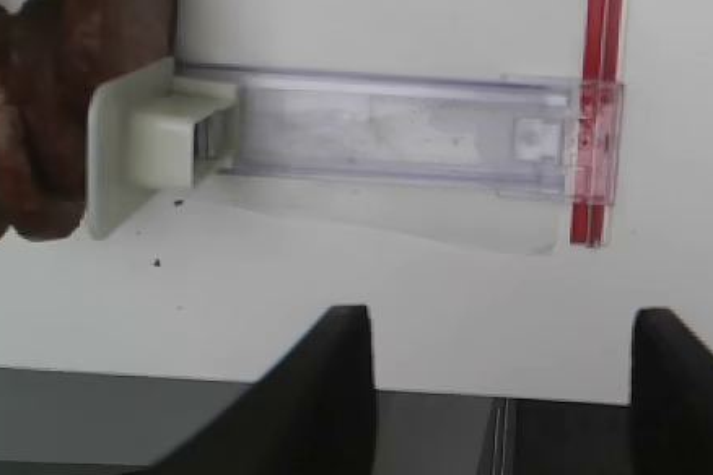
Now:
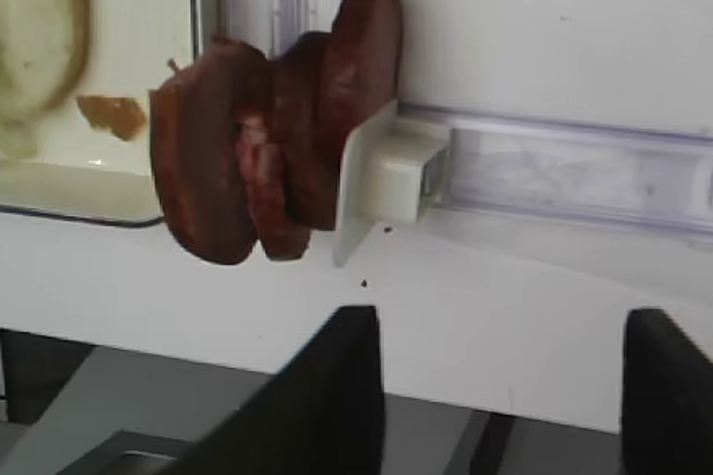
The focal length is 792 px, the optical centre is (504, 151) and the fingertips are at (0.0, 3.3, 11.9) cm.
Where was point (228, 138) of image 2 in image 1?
out of view
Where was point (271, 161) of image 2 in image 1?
[9, 126]
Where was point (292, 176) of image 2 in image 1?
[38, 142]
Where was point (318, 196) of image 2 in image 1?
[71, 162]
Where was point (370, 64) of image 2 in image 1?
[123, 12]
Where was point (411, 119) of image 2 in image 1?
[191, 78]
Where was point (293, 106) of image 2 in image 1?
[33, 62]
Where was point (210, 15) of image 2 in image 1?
out of view
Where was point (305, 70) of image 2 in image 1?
[44, 21]
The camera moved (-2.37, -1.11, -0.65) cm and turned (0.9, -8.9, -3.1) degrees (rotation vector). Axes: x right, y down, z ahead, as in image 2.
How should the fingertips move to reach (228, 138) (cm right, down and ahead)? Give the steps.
Same point in image 1: out of view, so can't triangulate
Estimated depth ≈ 21.2 cm
Right of the camera = (x − centre x) × depth / focal length = (228 − 504) × 21.2 / 792 = -7.4 cm
Down from the camera = (y − centre y) × depth / focal length = (138 − 151) × 21.2 / 792 = -0.3 cm
From the fingertips = (right, down, depth) − fingertips = (-7.4, -0.3, 21.2) − (0.0, 3.3, 11.9) = (-7.4, -3.6, 9.3) cm
Between the fingers? no
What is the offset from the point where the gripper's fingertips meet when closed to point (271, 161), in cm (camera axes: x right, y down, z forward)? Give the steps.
Same point in image 1: (9, 126)
Lens distortion: small
Without the rotation = (9, 126) rotated by (-0.9, 8.9, 3.1) degrees = (168, 118)
Parallax in x = 168 − 271 = -103 px
Pixels from centre = 168 − 504 = -336 px
Depth = (focal length × move right − pixels from centre × move ahead) / parallax = (792 × (-2.37) − (-336) × (-0.65)) / (-103) = (-1877.04 − 218.4) / (-103) = -2095.44 / (-103) = 20.3 cm
Right of the camera = (x − centre x) × depth / focal length = (271 − 504) × 20.3 / 792 = -6.0 cm
Down from the camera = (y − centre y) × depth / focal length = (161 − 151) × 20.3 / 792 = 0.3 cm
From the fingertips = (right, down, depth) − fingertips = (-6.0, 0.3, 20.3) − (0.0, 3.3, 11.9) = (-6.0, -3.0, 8.4) cm
Between the fingers? no
